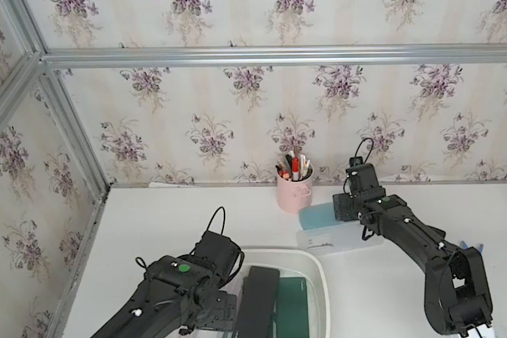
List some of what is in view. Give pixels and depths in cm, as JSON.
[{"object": "black pencil case", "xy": [255, 304], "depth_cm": 96.1}, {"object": "white plastic storage box", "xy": [281, 296], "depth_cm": 99.3}, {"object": "pink pen cup", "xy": [293, 196], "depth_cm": 111.6}]
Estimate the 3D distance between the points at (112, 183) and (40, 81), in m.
0.340
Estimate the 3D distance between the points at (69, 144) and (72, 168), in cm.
5.9
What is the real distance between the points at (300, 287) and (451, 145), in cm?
57.7
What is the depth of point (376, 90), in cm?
106.9
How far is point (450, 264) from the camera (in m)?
0.732
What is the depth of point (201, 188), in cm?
124.2
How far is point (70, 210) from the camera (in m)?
1.122
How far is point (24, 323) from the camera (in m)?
0.929
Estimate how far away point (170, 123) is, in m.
1.115
